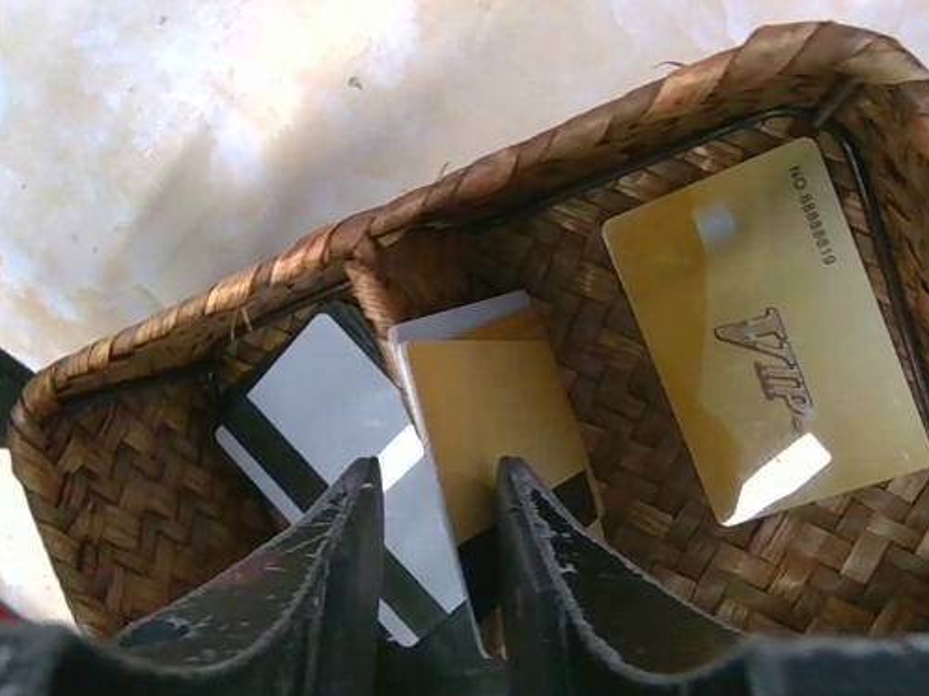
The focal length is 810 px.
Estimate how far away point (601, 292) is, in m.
0.204
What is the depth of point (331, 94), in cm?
22.5
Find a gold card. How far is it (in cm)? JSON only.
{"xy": [737, 264], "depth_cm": 18.6}
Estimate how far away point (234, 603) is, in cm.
8.2
